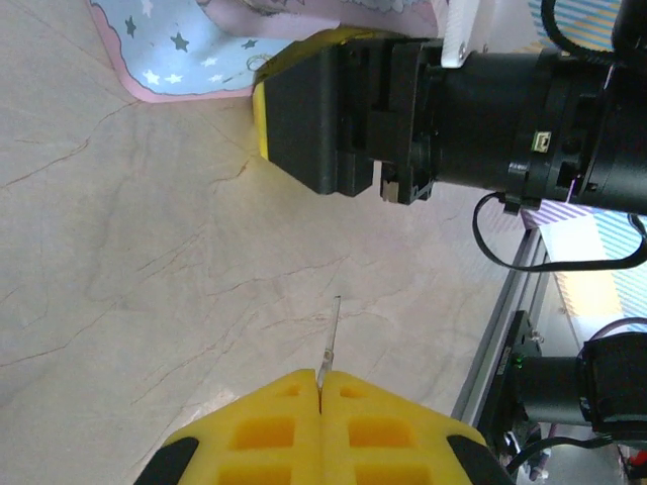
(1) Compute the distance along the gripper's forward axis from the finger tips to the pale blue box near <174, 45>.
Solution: roughly 3.4 in
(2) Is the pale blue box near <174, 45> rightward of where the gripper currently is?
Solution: no
